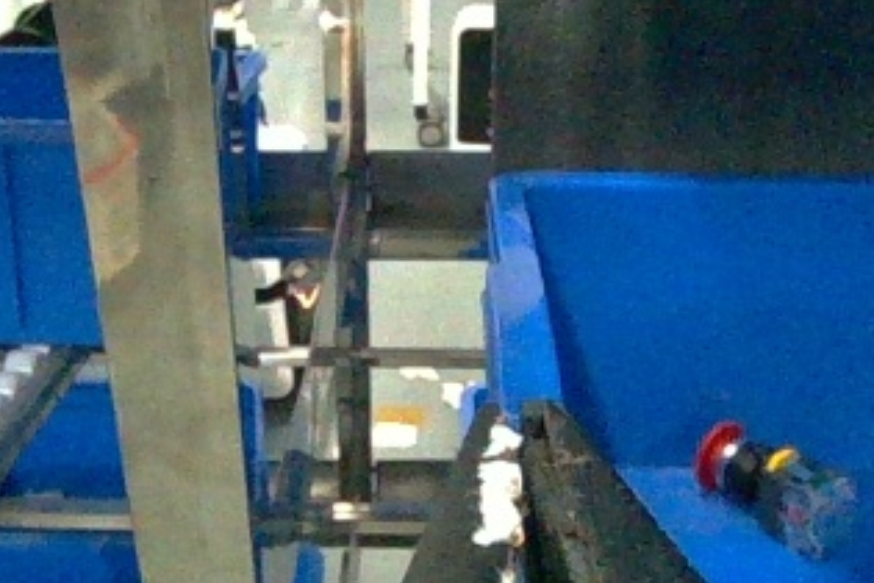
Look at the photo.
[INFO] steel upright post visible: true
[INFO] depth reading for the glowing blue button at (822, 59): not visible
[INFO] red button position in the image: (772, 481)
